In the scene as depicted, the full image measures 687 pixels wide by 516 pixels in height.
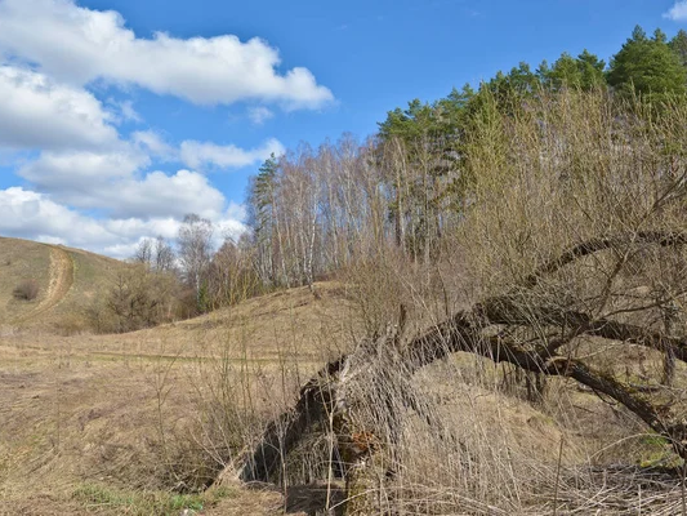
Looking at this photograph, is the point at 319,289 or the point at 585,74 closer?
the point at 319,289

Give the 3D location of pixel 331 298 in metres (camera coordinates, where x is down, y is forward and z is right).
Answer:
(0.55, 7.38, -0.16)

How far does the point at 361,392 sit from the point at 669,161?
3.47 m

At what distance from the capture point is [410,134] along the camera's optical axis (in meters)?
26.8

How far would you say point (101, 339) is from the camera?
87.0 feet

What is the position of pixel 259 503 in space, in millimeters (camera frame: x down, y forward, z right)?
(2169, 4786, -740)

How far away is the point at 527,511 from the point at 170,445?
5.20 metres

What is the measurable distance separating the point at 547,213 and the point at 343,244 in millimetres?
2531

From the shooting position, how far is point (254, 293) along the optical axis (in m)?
6.22

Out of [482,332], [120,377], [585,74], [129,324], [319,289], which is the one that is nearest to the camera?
[482,332]

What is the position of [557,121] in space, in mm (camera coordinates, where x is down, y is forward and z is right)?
(-1750, 6948, 2754)

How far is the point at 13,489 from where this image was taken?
6661mm

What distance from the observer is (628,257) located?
4.86 metres

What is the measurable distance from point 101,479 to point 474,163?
665cm

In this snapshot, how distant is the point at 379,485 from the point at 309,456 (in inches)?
77.0

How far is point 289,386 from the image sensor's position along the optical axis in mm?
6735

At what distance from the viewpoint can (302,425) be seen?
6.13 m

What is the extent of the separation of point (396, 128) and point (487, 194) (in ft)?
70.4

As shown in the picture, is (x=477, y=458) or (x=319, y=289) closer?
(x=477, y=458)

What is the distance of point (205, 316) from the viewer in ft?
22.5

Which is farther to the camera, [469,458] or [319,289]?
[319,289]

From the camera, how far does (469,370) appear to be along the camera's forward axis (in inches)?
189

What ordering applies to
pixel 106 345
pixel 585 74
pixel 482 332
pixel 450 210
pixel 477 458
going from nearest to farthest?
pixel 477 458 → pixel 482 332 → pixel 450 210 → pixel 585 74 → pixel 106 345
